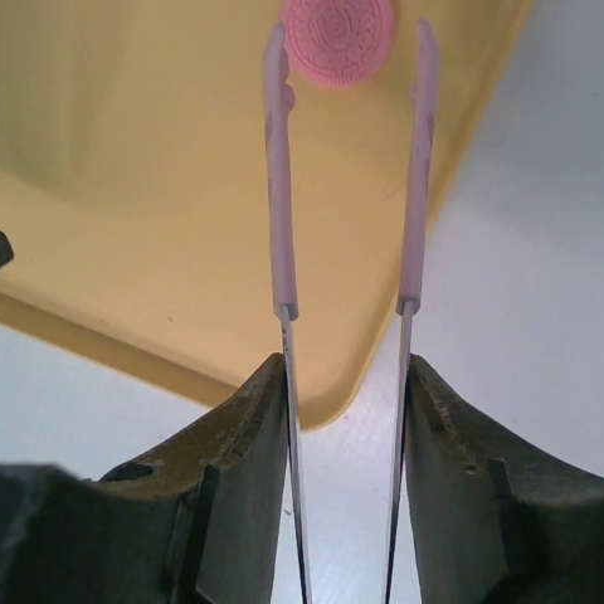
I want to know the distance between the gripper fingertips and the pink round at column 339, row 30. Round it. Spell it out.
Five inches.
